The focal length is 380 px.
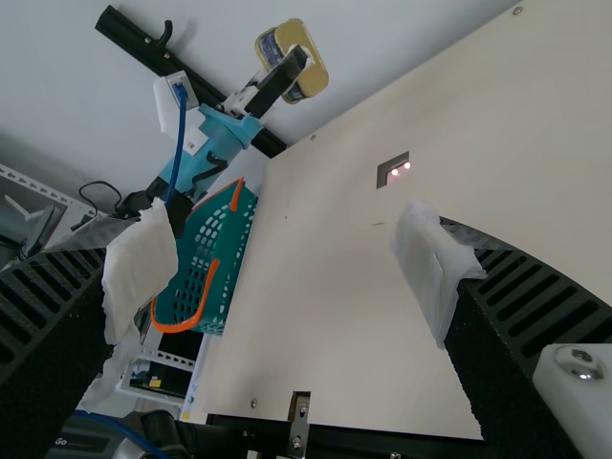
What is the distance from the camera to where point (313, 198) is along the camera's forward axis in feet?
2.430

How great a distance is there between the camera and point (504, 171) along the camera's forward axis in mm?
455

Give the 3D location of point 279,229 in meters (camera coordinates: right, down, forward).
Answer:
(-0.056, 0.001, 0.776)

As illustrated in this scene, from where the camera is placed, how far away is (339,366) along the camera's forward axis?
0.502m

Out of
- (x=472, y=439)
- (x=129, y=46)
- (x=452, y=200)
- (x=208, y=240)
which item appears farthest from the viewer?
(x=208, y=240)

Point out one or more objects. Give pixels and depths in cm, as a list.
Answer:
- teal basket [220, 262]: 79.5 cm

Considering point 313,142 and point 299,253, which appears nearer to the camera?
point 299,253

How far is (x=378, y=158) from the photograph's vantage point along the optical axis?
0.648 m

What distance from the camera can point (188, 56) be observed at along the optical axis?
0.802 meters

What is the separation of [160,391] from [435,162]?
1.399m

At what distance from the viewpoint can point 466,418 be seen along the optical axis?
0.361m

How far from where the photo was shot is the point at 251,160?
1033 mm

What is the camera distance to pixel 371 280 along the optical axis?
0.529 m

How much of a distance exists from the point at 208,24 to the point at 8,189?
90.6 centimetres

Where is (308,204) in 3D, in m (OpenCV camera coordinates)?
(0.003, -0.050, 0.741)

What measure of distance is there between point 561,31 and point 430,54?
249 mm

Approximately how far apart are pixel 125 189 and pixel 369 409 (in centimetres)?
115.9

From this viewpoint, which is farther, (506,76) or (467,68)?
(467,68)
